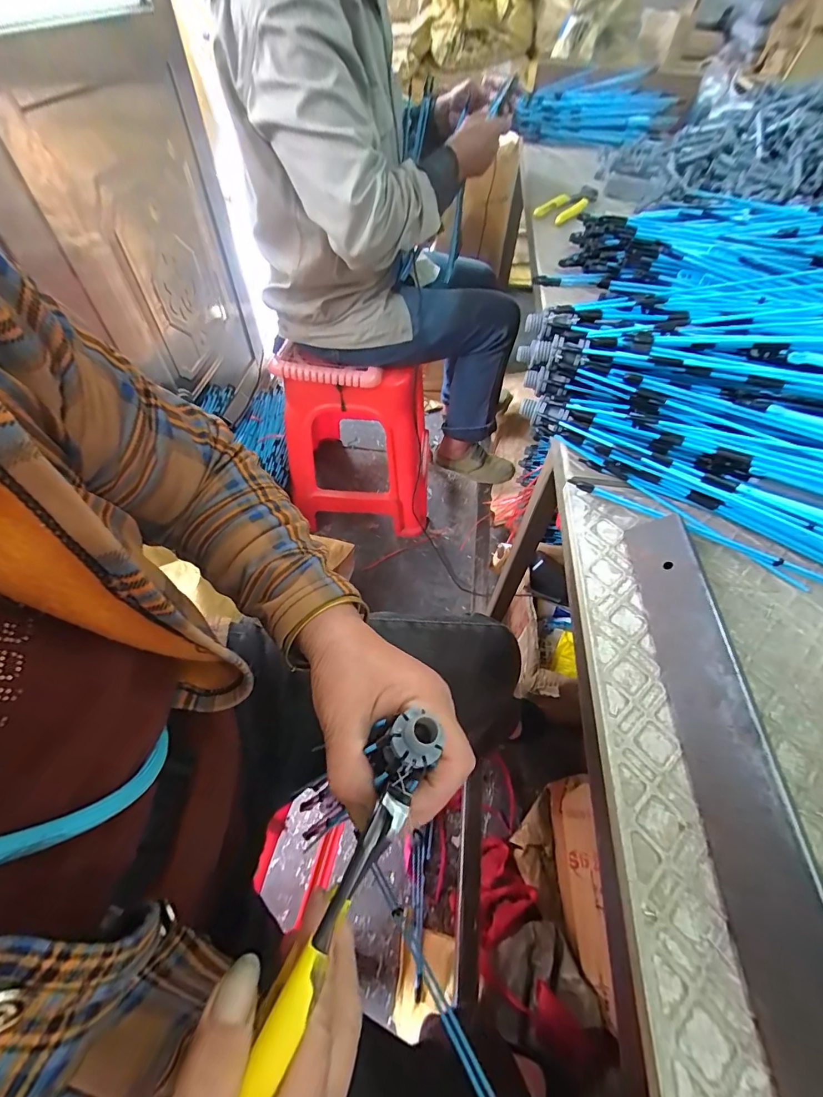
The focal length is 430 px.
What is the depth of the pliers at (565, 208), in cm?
67.6
